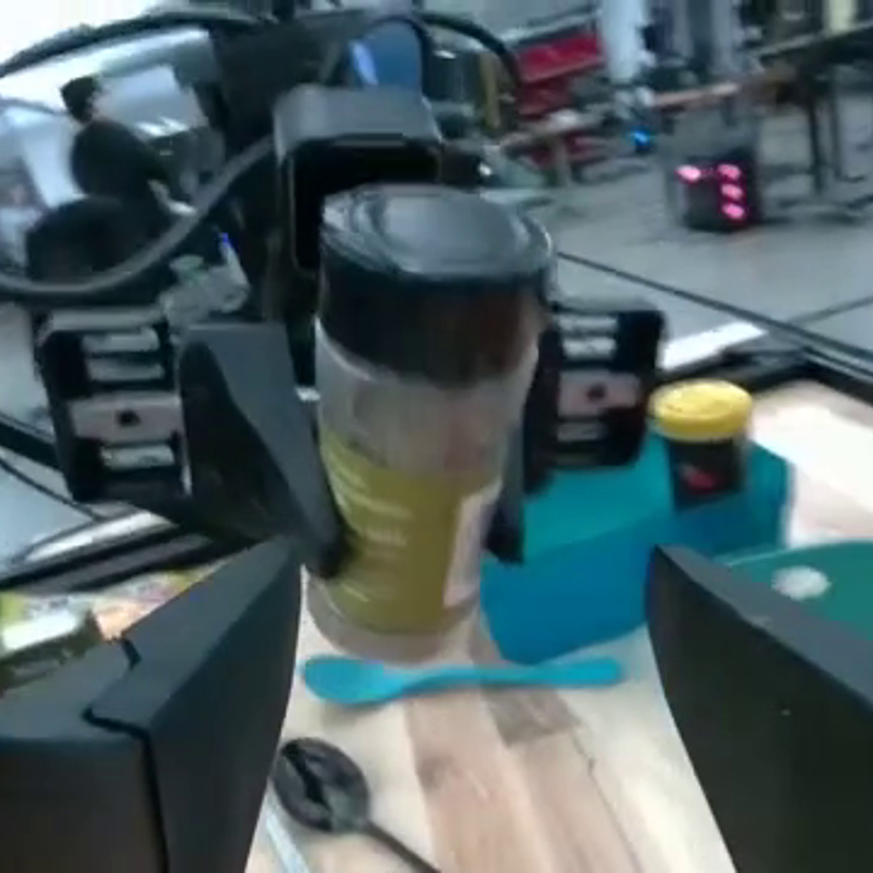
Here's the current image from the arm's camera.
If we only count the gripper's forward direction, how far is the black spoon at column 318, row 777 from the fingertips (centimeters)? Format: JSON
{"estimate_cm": 19.2}
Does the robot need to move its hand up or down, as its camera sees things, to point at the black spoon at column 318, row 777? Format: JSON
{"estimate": "down"}
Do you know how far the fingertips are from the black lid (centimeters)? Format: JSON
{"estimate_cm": 5.6}
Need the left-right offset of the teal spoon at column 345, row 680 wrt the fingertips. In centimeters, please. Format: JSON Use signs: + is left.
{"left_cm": 4.3}
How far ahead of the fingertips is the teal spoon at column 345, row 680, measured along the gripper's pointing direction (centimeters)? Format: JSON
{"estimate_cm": 27.3}
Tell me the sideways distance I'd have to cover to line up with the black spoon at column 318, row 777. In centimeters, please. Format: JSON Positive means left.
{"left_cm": 5.0}
